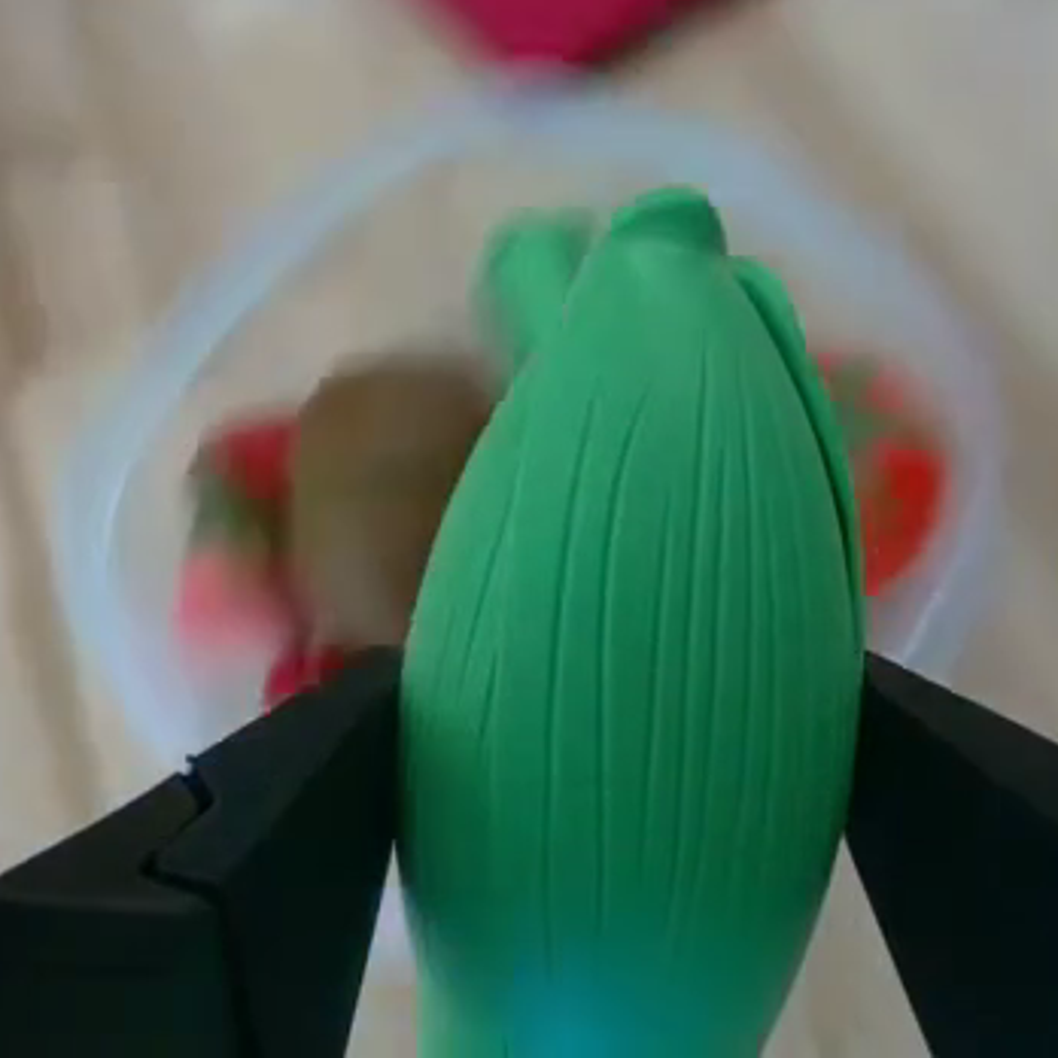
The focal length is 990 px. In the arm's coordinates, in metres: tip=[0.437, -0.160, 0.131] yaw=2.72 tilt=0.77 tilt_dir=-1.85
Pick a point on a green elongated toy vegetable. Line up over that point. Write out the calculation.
Green elongated toy vegetable: at (639, 618)
Spot straight below the gripper: (613, 692)
Gap right in the picture ≈ 0.004 m
Gap up in the picture ≈ 0.000 m
Picture right, in the arm's axes = (cos(yaw), sin(yaw)) = (cos(2.72), sin(2.72)) = (-0.912, 0.409)
Picture up, in the arm's axes = (-sin(yaw), cos(yaw)) = (-0.409, -0.912)
Move = gap right × picture right + gap up × picture up = 0.004 × (-0.912, 0.409) + 0.000 × (-0.409, -0.912) = (-0.004, 0.002) m
New position = tip + move = (0.437, -0.160) + (-0.004, 0.002) = (0.433, -0.158) m
Distance to move = √((-0.004)² + 0.002²) = 0.004 m
Lined up before the move (within 0.02 m)? 0.004 < 0.02, so yes
